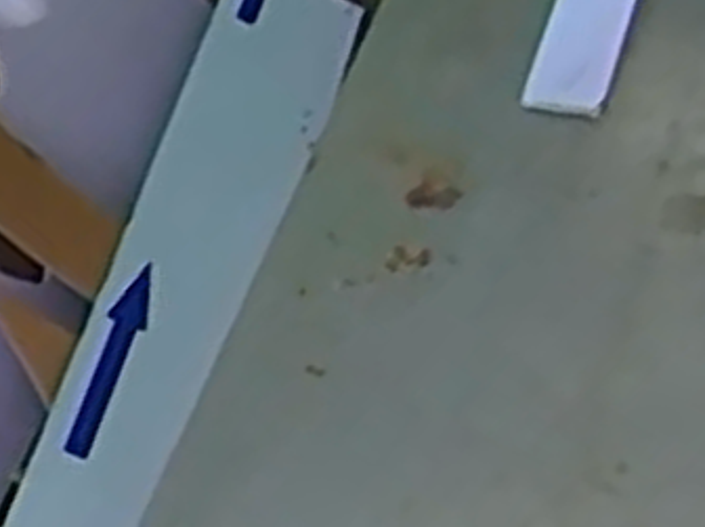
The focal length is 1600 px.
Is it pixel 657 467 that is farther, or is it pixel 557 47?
pixel 557 47

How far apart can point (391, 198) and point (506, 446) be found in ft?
0.339

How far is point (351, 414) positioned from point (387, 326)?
0.036 metres

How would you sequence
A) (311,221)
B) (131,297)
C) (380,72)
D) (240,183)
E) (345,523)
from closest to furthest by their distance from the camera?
1. (345,523)
2. (311,221)
3. (380,72)
4. (131,297)
5. (240,183)

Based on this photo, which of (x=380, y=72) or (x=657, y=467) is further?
(x=380, y=72)

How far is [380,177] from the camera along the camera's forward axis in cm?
52.6

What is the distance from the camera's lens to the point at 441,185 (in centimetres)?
52.2

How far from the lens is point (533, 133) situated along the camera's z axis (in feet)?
1.811

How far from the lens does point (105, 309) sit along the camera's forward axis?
1.453 m

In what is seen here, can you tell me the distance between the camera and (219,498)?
449 millimetres

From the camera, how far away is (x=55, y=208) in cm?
146.0

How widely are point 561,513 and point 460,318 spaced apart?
0.081 metres

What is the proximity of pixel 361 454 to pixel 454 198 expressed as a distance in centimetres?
10.4

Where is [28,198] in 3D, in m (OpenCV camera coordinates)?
(-0.288, -0.057, 1.451)

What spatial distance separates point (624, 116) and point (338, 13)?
48.82 inches

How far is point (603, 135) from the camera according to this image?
21.39 inches

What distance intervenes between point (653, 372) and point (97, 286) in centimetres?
105.0

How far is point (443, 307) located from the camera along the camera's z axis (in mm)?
497

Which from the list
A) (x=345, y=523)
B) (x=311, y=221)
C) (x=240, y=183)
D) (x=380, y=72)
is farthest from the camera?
(x=240, y=183)

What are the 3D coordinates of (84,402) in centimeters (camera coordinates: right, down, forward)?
(-22.9, 11.9, 138.5)

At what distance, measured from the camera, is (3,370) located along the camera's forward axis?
1388 millimetres

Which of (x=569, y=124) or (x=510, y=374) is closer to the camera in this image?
(x=510, y=374)

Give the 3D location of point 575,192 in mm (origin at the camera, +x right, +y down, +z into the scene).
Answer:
(74, -24, 528)
